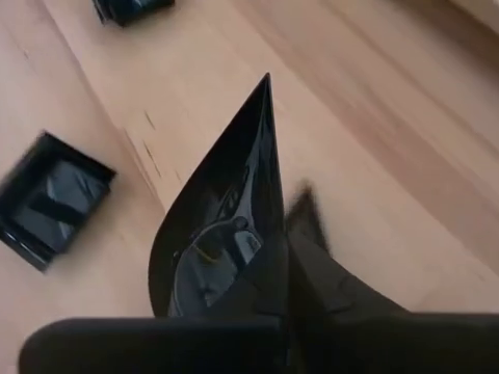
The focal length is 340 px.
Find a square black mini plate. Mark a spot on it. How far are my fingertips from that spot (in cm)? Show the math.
Where the fingertips would meet: pixel (287, 245), depth: about 10.9 cm
Square black mini plate: pixel (45, 198), depth: about 19.5 cm
Ahead = object depth - fingertip depth = 19.5 - 10.9 = 8.6 cm
Right of the fingertips: about -13.3 cm
Down from the fingertips: about -1.2 cm
Total distance = sqrt(ahead^2 + right^2 + down^2) = sqrt(8.6^2 + (-13.3)^2 + (-1.2)^2) = 15.9 cm
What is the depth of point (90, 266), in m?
0.182
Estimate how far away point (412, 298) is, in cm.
15.3
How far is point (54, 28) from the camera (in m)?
0.259
